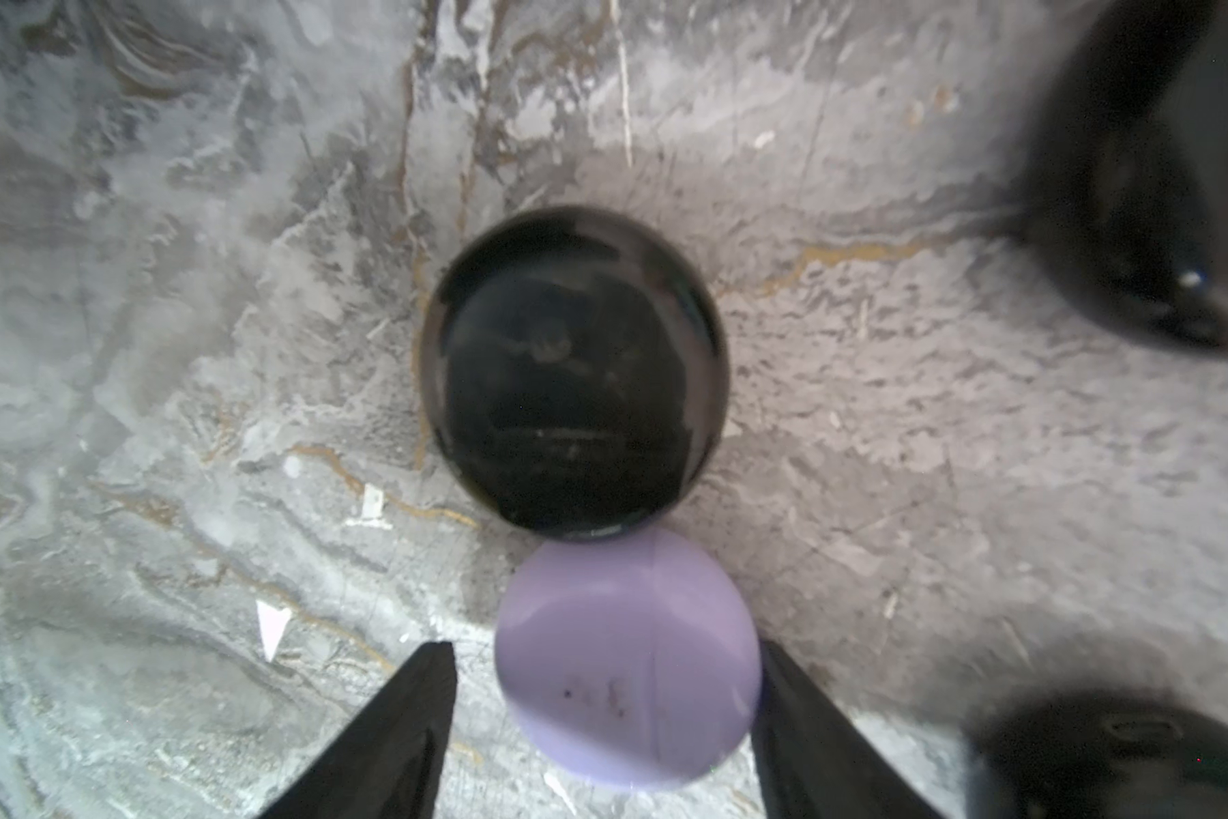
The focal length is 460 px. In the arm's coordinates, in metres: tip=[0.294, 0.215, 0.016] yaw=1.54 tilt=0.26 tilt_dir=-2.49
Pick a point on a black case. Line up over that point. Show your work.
Black case: pixel (577, 369)
Where the gripper would land: (605, 665)
Offset right in the picture ≈ -0.001 m
Offset up in the picture ≈ 0.061 m
Picture right, in the arm's axes = (cos(yaw), sin(yaw)) = (cos(1.54), sin(1.54)) = (0.031, 1.000)
Picture up, in the arm's axes = (-sin(yaw), cos(yaw)) = (-1.000, 0.031)
Move = offset right * picture right + offset up * picture up = -0.001 * (0.031, 1.000) + 0.061 * (-1.000, 0.031) = (-0.061, 0.001) m
Goal = tip + move = (0.294, 0.215) + (-0.061, 0.001) = (0.233, 0.216) m
Length of the move = sqrt((-0.061)^2 + 0.001^2) = 0.061 m
Already lined up (within 0.02 m)? 0.061 >= 0.02, so no
